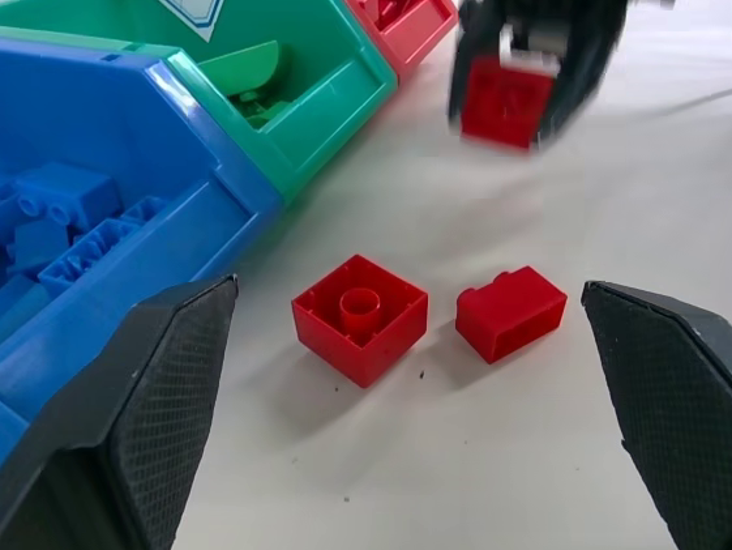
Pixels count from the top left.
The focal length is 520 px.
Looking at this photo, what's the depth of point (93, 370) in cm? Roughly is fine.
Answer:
7 cm.
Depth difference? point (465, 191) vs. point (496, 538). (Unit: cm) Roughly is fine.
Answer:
11 cm.
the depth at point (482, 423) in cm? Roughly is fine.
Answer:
16 cm.
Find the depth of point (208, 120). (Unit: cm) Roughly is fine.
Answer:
19 cm.
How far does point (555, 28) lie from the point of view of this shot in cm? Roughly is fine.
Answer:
21 cm.
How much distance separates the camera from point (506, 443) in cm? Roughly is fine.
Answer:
15 cm.
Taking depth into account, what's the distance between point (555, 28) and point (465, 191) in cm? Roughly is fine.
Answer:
8 cm.
